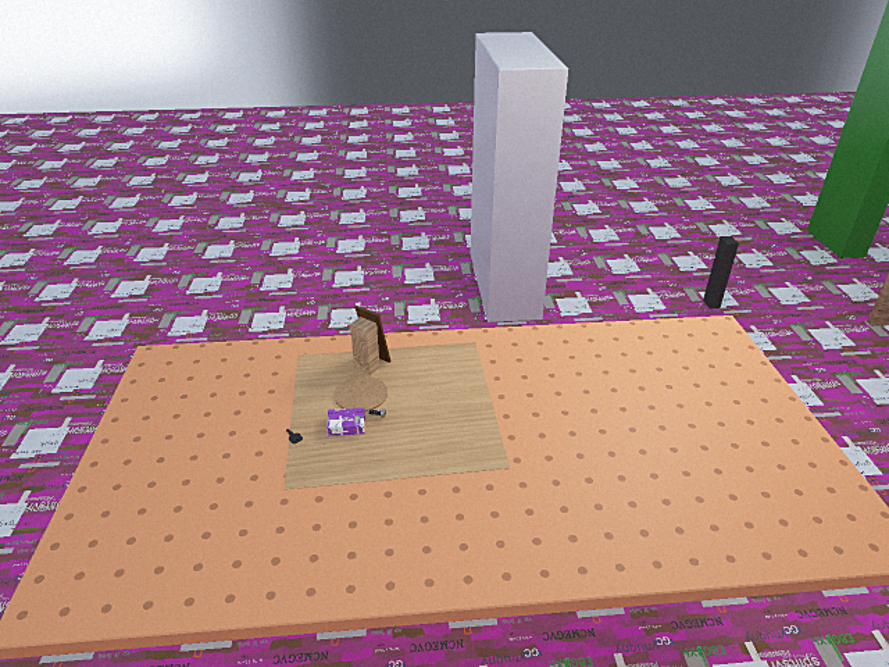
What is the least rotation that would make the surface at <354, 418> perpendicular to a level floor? 89°
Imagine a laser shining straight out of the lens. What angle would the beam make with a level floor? 35°
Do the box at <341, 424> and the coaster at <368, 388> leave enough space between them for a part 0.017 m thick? nope
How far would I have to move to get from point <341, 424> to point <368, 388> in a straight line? 0.124 m
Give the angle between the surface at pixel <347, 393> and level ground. 0°
